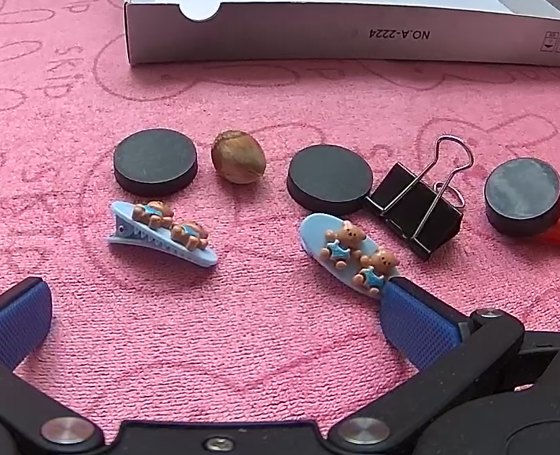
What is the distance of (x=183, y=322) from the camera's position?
155 mm

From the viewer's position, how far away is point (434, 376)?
0.254ft

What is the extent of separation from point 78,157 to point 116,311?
7.9cm

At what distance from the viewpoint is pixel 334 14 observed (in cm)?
24.5

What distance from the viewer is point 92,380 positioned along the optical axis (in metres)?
0.137

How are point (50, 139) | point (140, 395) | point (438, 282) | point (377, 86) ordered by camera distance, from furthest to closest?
point (377, 86)
point (50, 139)
point (438, 282)
point (140, 395)

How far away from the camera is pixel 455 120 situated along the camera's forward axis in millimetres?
244

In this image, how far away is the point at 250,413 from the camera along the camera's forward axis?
13.7 centimetres

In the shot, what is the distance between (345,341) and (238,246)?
51 millimetres

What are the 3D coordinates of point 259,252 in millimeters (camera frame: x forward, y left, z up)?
(176, 7, -9)

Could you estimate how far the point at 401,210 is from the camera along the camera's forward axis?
0.183 metres

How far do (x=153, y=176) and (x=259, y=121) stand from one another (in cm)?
6.2

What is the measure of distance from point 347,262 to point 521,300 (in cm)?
7.0

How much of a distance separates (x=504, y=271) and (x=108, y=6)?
0.287 m

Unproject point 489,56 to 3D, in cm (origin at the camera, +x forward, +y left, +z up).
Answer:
(28.3, -13.3, 10.1)

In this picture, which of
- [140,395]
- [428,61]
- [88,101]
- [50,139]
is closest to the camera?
[140,395]

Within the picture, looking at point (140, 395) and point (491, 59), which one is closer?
point (140, 395)

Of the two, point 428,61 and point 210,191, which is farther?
point 428,61

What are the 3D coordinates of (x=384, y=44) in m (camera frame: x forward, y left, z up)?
(0.265, -0.060, 0.100)

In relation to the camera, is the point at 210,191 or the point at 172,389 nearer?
the point at 172,389

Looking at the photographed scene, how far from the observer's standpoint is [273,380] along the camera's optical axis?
14.5 cm

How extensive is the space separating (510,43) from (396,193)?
0.170m

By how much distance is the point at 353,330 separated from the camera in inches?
6.25
